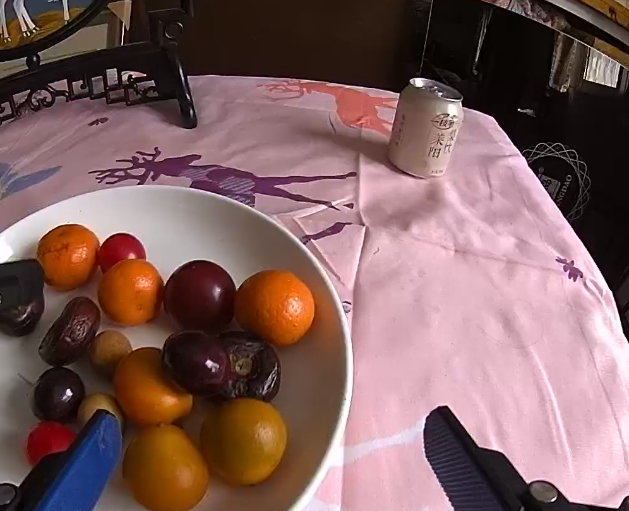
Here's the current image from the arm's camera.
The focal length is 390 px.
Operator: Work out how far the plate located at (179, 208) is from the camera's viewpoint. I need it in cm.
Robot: 25.7cm.
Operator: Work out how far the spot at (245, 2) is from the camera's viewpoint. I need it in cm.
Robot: 89.9cm.
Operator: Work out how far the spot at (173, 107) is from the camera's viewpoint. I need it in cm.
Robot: 45.2cm.
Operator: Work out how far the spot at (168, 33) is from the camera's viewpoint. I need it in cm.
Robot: 39.7cm.
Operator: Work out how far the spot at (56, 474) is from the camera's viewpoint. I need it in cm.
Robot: 6.4cm.
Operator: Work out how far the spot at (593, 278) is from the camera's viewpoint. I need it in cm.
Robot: 28.5cm.
